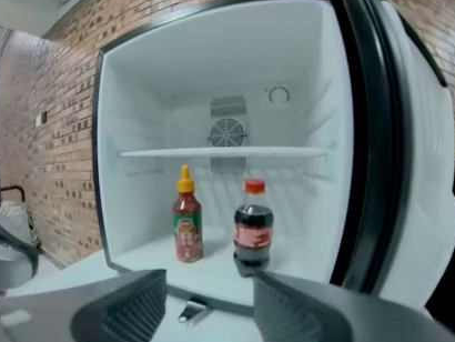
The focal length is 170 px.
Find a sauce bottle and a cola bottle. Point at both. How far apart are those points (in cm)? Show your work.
Sauce bottle: pixel (186, 214), depth ≈ 28.4 cm
Cola bottle: pixel (254, 229), depth ≈ 22.5 cm
Offset in the image plane ≈ 10.2 cm
Depth offset = 28.4 − 22.5 = 5.9 cm
Distance = √(offset in the image plane² + depth offset²) = √(10.2² + 5.9²) = 11.8 cm
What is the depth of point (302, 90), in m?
0.295
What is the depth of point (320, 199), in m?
0.214
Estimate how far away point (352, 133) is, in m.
0.138
